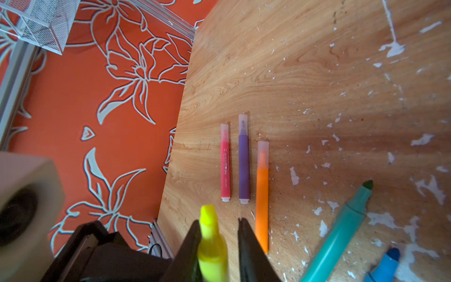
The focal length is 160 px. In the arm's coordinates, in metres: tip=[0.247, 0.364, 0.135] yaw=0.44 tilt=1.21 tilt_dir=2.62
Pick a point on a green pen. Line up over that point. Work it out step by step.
Green pen: pixel (351, 215)
Going straight down, the gripper lands at: (322, 222)
Offset right in the picture ≈ 0.028 m
Offset up in the picture ≈ 0.006 m
Picture right, in the arm's axes = (cos(yaw), sin(yaw)) = (cos(0.44), sin(0.44)) = (0.905, 0.426)
Picture up, in the arm's axes = (-sin(yaw), cos(yaw)) = (-0.426, 0.905)
Move = offset right × picture right + offset up × picture up = 0.028 × (0.905, 0.426) + 0.006 × (-0.426, 0.905) = (0.023, 0.017) m
Target = tip + move = (0.247, 0.364) + (0.023, 0.017) = (0.270, 0.381) m
Length of the move = √(0.023² + 0.017²) = 0.029 m
Lined up before moving (within 0.02 m)? 0.029 ≥ 0.02, so no
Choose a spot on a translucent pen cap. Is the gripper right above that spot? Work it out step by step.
Translucent pen cap: pixel (263, 144)
Going straight down, the gripper lands at: (322, 222)
Offset right in the picture ≈ -0.051 m
Offset up in the picture ≈ 0.090 m
Picture right, in the arm's axes = (cos(yaw), sin(yaw)) = (cos(0.44), sin(0.44)) = (0.905, 0.426)
Picture up, in the arm's axes = (-sin(yaw), cos(yaw)) = (-0.426, 0.905)
Move = offset right × picture right + offset up × picture up = -0.051 × (0.905, 0.426) + 0.090 × (-0.426, 0.905) = (-0.084, 0.060) m
Target = tip + move = (0.247, 0.364) + (-0.084, 0.060) = (0.163, 0.424) m
Length of the move = √((-0.084)² + 0.060²) = 0.103 m
Lined up (within 0.02 m)? 0.103 ≥ 0.02, so no
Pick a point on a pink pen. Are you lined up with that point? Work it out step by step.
Pink pen: pixel (224, 126)
Going straight down, the gripper lands at: (322, 222)
Offset right in the picture ≈ -0.142 m
Offset up in the picture ≈ 0.154 m
Picture right, in the arm's axes = (cos(yaw), sin(yaw)) = (cos(0.44), sin(0.44)) = (0.905, 0.426)
Picture up, in the arm's axes = (-sin(yaw), cos(yaw)) = (-0.426, 0.905)
Move = offset right × picture right + offset up × picture up = -0.142 × (0.905, 0.426) + 0.154 × (-0.426, 0.905) = (-0.194, 0.079) m
Target = tip + move = (0.247, 0.364) + (-0.194, 0.079) = (0.053, 0.443) m
Length of the move = √((-0.194)² + 0.079²) = 0.209 m
Lined up (within 0.02 m)? 0.209 ≥ 0.02, so no
